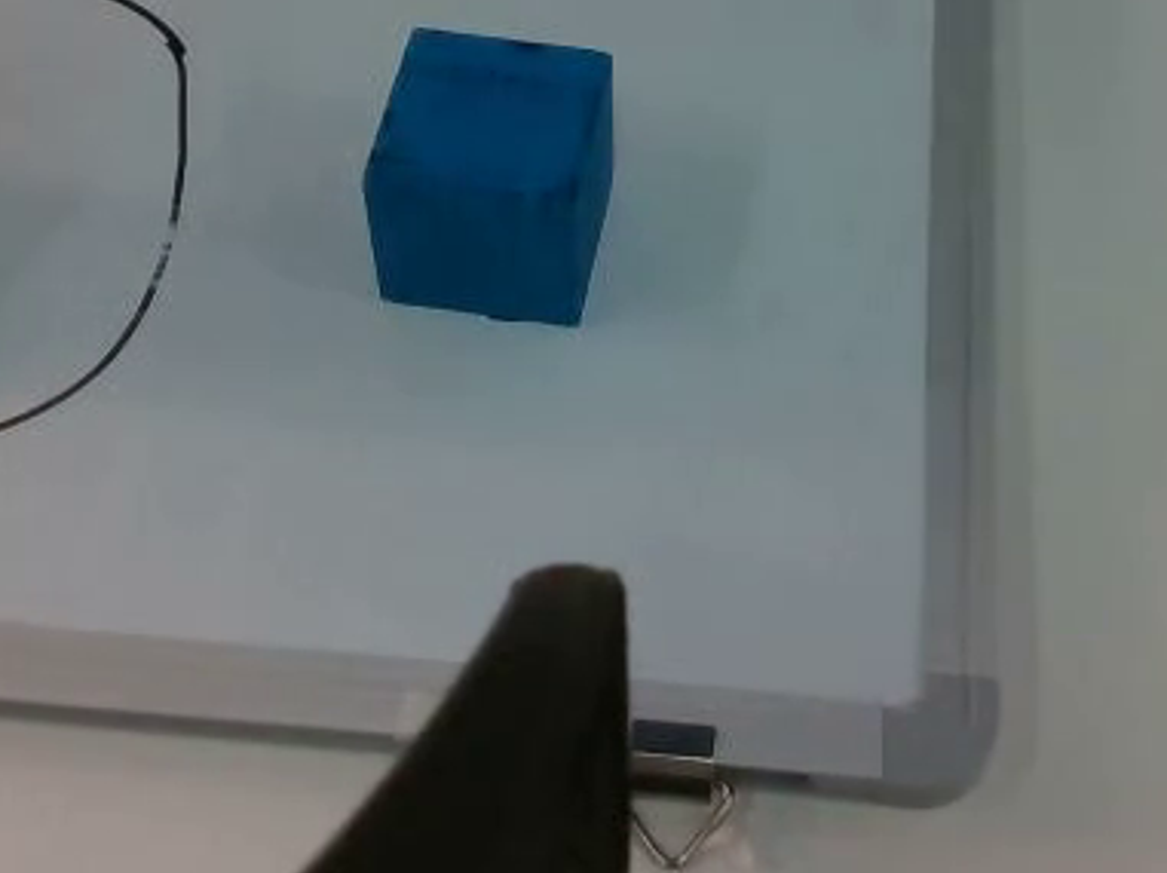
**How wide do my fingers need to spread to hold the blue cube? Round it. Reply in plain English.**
From the image, the width of the blue cube is estimated at 6cm.

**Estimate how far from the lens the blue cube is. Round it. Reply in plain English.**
The blue cube sits 42cm from the camera.

